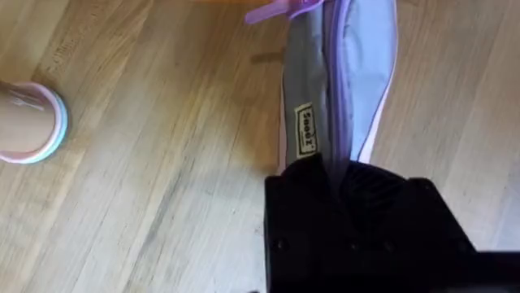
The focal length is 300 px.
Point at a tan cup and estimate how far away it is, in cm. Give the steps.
Position in the image: (26, 108)
Opposite edges: (27, 89), (27, 151)
Size in the image = 151 − 89 = 62 px
Actual size ≈ 5.6 cm
Distance = focal length × actual size ÷ size in the image = 300 × 5.6 ÷ 62 = 27.1 cm
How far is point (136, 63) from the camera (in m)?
0.299
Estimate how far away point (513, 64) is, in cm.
26.1
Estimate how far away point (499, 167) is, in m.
0.251
